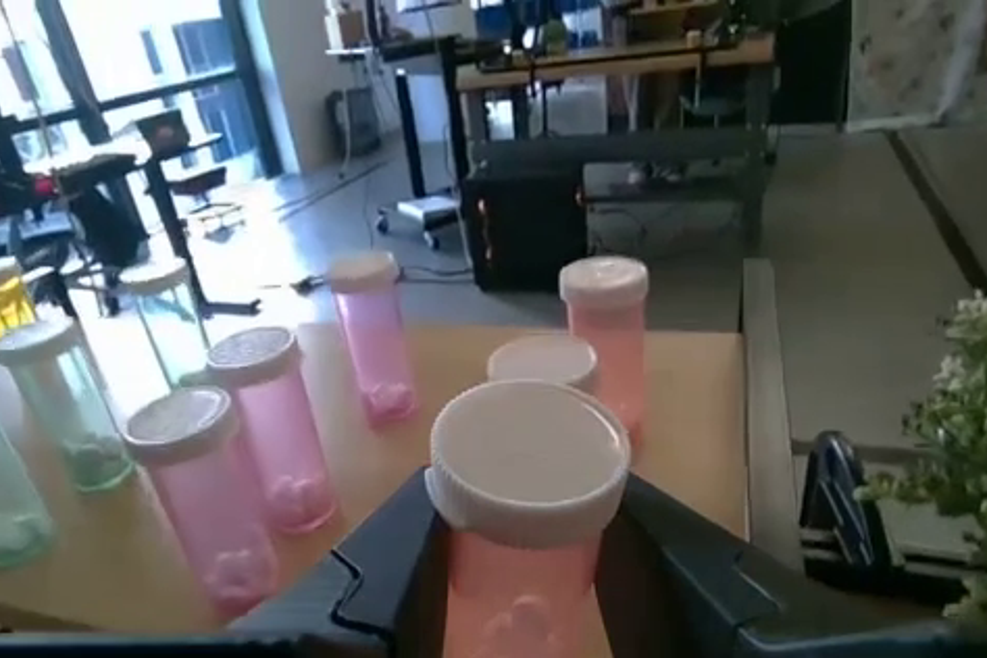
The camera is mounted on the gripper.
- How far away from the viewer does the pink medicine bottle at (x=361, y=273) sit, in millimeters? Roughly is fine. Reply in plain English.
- About 240 millimetres.
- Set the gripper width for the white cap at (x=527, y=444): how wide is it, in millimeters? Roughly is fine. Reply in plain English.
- It measures about 25 millimetres.
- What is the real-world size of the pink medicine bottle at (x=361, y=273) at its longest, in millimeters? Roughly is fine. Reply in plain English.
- Probably 66 millimetres.
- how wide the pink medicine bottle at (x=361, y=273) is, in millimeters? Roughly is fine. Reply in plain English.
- Close to 22 millimetres.
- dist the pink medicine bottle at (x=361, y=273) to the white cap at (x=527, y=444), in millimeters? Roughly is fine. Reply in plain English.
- Just about 164 millimetres.
